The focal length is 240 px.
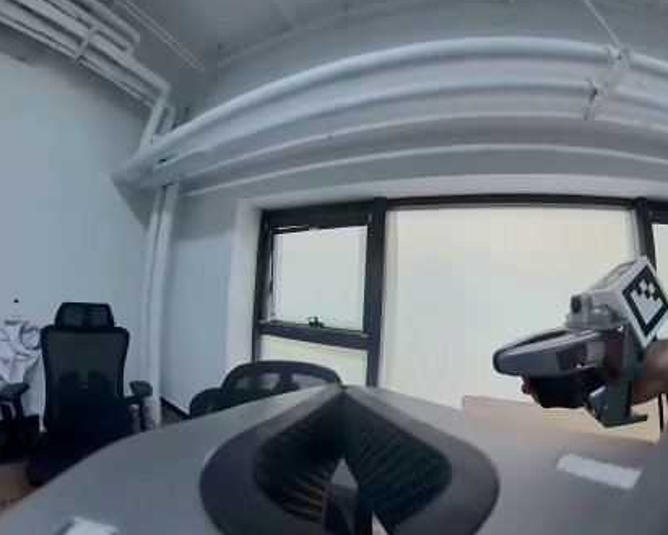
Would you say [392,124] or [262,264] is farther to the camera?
[262,264]

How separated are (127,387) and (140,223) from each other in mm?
1470

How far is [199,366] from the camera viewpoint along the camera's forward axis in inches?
63.78

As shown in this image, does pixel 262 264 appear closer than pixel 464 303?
No

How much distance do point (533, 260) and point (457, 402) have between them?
3.191 feet

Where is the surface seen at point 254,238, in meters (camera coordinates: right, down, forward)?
(-0.591, -0.219, 1.770)

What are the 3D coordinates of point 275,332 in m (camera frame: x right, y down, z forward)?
(-0.423, 0.471, 1.716)

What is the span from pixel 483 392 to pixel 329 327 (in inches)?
41.77

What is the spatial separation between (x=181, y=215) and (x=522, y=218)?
2565 mm

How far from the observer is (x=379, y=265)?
4.848 ft

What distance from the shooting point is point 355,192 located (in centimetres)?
143.7

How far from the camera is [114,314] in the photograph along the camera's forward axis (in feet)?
5.230

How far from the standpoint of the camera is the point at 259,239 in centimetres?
181.3

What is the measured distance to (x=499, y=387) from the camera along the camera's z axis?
3.981 ft

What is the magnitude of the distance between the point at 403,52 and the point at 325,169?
80.4 cm

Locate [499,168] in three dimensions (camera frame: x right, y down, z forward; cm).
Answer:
(83.5, -50.3, 105.1)

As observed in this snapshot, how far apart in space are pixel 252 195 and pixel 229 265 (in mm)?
501

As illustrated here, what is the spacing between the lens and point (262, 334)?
5.767 ft

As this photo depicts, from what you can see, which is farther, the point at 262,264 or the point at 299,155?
the point at 262,264

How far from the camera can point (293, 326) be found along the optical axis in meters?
1.683

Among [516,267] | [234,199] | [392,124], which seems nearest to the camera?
[392,124]

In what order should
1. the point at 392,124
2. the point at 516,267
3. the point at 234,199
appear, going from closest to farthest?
the point at 392,124 → the point at 516,267 → the point at 234,199

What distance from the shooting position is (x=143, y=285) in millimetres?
1655
